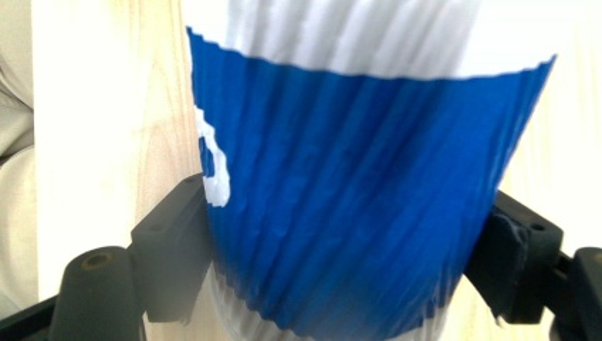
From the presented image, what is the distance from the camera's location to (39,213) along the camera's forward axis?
0.578 feet

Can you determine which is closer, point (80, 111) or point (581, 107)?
point (80, 111)

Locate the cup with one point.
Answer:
[355,192]

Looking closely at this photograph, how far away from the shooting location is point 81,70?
18.2 centimetres

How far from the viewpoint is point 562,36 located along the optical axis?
207 millimetres

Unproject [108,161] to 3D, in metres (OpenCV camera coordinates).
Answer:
(-0.113, -0.005, 0.181)

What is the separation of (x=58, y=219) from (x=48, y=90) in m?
0.076

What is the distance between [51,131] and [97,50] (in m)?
0.055

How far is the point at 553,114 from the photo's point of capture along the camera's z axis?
20.4 cm

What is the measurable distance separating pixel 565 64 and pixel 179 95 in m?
0.254

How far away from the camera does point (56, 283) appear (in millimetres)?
176

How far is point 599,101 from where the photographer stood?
0.207 m

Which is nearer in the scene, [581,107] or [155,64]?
[155,64]

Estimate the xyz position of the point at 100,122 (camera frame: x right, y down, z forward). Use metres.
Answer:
(-0.119, -0.028, 0.181)

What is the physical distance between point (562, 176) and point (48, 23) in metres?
0.338

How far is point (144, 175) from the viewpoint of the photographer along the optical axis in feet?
0.596

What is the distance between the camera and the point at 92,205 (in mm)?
179
